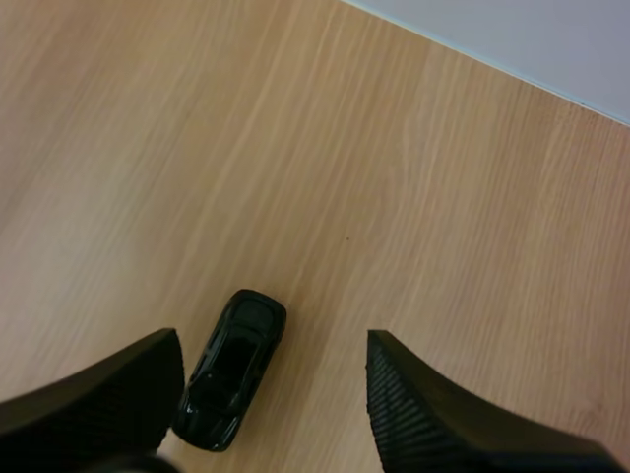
Q: Give me the range from the camera to point <246, 318>. Roughly is fine. Spell it out.
A: sixteen centimetres
Q: Which is closer to the camera if you compare point <573, 252> and point <330, 436>?
A: point <330, 436>
Q: Could you estimate how far point <182, 240> is from the camera? Roughly is fine. Spell it out.
A: eighteen centimetres
Q: Tell me how far into the scene point <604, 343> sits, measured from the camera. Roughly is fine. Spell it out.
A: twenty centimetres
Q: Find the depth of point <350, 323>. Roughly is fine. Spell it out.
A: nineteen centimetres
